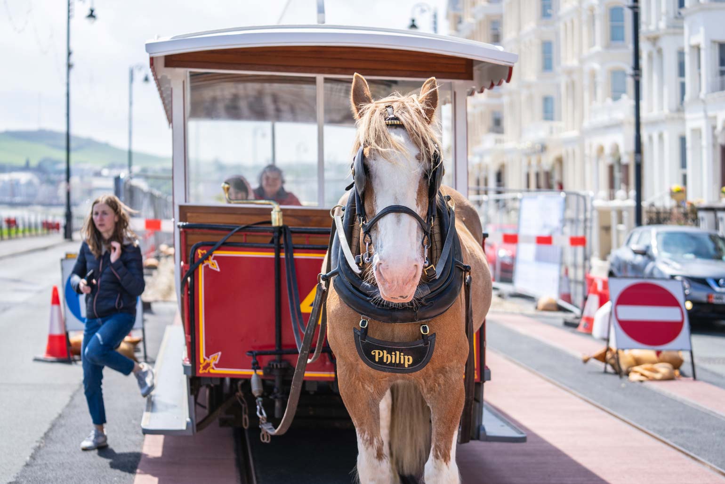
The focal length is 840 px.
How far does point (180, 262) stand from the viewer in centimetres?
609

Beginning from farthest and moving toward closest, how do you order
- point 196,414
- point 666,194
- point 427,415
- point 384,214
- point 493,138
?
point 493,138 > point 666,194 > point 196,414 > point 427,415 > point 384,214

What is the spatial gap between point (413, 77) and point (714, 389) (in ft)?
17.9

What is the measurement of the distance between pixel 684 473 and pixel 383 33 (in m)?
3.83

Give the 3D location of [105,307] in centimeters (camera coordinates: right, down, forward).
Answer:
(-202, 51, 660)

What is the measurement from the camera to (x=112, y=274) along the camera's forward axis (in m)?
6.68

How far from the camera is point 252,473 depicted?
19.8 feet

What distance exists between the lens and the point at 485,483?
5.90 metres

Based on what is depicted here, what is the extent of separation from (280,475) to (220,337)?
1.17m

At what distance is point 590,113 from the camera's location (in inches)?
1689

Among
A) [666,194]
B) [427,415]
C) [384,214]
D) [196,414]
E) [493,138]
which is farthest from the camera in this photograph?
[493,138]

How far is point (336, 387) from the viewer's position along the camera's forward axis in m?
5.56

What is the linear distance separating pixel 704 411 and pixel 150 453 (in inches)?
205

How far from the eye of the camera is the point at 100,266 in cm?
671

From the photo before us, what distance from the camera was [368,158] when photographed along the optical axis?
3846 millimetres

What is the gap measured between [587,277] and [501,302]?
3618 millimetres

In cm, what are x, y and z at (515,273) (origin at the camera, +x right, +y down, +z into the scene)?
(322, 66, 1769)

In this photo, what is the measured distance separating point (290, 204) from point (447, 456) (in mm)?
3488

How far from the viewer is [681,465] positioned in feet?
20.9

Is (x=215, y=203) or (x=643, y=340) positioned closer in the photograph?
(x=215, y=203)

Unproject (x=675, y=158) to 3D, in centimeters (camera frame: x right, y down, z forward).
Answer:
(1229, -329, 3297)

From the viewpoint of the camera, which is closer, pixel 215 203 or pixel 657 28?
pixel 215 203

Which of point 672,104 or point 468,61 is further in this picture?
point 672,104
